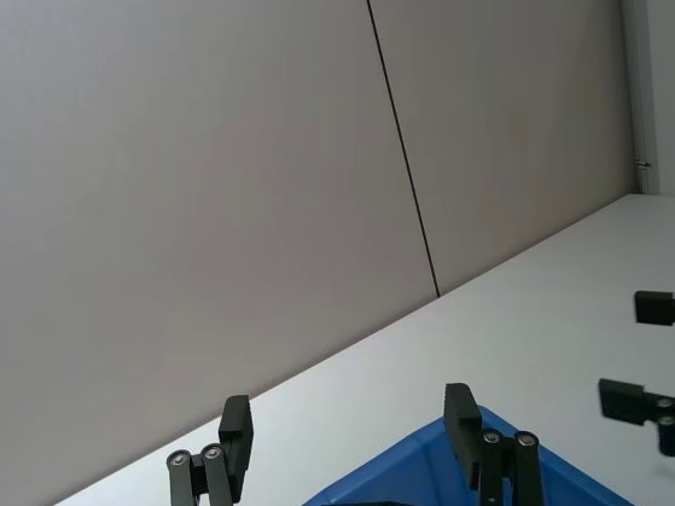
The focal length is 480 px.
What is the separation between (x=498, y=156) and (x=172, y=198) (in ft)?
1.487

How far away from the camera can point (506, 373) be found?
48.2cm

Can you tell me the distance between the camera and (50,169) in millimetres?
425

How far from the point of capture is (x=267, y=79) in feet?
1.669

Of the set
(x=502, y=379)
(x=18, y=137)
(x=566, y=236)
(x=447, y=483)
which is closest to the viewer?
(x=447, y=483)

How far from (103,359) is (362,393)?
0.271 metres

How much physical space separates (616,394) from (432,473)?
154mm

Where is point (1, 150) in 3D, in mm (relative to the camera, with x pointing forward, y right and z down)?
(404, -296, -90)

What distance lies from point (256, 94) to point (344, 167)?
0.134m

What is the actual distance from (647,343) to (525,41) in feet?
1.412

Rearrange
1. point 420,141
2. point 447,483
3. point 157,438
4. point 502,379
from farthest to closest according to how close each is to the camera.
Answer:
point 420,141 → point 157,438 → point 502,379 → point 447,483

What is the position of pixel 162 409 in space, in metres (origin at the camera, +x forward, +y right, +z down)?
(0.513, -0.191, 0.171)

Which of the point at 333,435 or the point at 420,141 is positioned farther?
the point at 420,141

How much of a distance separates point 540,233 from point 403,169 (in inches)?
11.16

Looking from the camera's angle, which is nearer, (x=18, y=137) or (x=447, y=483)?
(x=447, y=483)

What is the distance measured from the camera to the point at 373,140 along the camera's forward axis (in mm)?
583

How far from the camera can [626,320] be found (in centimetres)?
50.9

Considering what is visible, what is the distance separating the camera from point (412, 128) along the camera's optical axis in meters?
0.607

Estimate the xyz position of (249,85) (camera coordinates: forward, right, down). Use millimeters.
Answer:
(500, -94, -179)

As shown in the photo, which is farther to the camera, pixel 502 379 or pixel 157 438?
pixel 157 438

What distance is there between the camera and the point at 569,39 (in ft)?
2.281

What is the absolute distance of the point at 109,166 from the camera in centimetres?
44.8

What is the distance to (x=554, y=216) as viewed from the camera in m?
0.762
